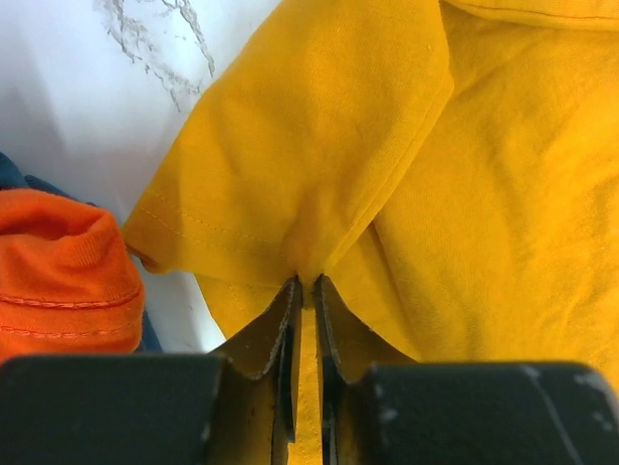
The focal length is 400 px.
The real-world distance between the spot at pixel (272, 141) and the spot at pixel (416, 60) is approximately 49 mm.
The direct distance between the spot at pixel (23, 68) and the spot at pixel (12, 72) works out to 5 mm.
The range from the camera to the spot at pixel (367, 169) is 123 mm.
